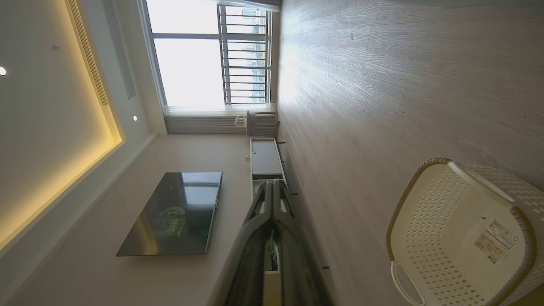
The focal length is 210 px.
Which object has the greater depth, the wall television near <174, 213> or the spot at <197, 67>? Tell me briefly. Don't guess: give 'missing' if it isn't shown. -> It would be the spot at <197, 67>.
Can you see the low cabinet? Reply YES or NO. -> YES
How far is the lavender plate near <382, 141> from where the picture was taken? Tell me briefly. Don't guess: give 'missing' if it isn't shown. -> missing
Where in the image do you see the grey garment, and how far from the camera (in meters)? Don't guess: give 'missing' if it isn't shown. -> missing
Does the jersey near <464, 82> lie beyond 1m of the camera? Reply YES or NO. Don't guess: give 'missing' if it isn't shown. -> missing
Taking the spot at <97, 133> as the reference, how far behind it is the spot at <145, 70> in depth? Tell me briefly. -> About 0.8m.
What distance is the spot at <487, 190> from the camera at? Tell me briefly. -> Roughly 0.3m.
